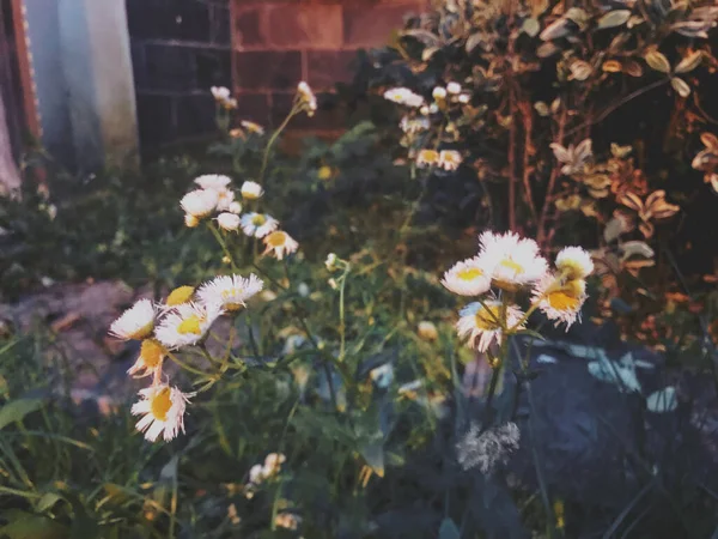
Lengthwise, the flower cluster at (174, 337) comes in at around 4.3 cm.
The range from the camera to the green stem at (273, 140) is 43.3 cm.
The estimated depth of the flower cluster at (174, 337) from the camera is 24.8 cm.
